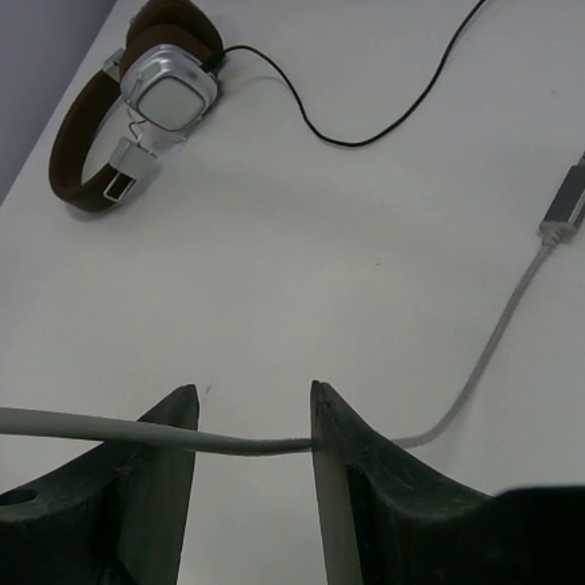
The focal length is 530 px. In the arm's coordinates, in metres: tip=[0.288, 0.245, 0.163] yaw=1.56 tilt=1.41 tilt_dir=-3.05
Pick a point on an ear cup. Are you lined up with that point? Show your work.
Ear cup: pixel (159, 34)
Where the gripper would land if lowered straight down: (422, 484)
Offset right in the picture: about -0.123 m
Offset up in the picture: about 0.336 m
Picture right, in the arm's axes = (cos(yaw), sin(yaw)) = (cos(1.56), sin(1.56)) = (0.011, 1.000)
Picture up, in the arm's axes = (-sin(yaw), cos(yaw)) = (-1.000, 0.011)
Move = offset right * picture right + offset up * picture up = -0.123 * (0.011, 1.000) + 0.336 * (-1.000, 0.011) = (-0.337, -0.119) m
Target = tip + move = (0.288, 0.245) + (-0.337, -0.119) = (-0.049, 0.126) m
Length of the move = sqrt((-0.337)^2 + (-0.119)^2) = 0.357 m
Lined up (within 0.02 m)? 0.357 >= 0.02, so no
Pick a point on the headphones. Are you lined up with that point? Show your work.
Headphones: pixel (163, 74)
Where the gripper would land if lowered straight down: (422, 484)
Offset right in the picture: about -0.127 m
Offset up in the picture: about 0.307 m
Picture right, in the arm's axes = (cos(yaw), sin(yaw)) = (cos(1.56), sin(1.56)) = (0.011, 1.000)
Picture up, in the arm's axes = (-sin(yaw), cos(yaw)) = (-1.000, 0.011)
Move = offset right * picture right + offset up * picture up = -0.127 * (0.011, 1.000) + 0.307 * (-1.000, 0.011) = (-0.308, -0.124) m
Target = tip + move = (0.288, 0.245) + (-0.308, -0.124) = (-0.020, 0.121) m
Length of the move = sqrt((-0.308)^2 + (-0.124)^2) = 0.332 m
Lined up (within 0.02 m)? 0.332 >= 0.02, so no
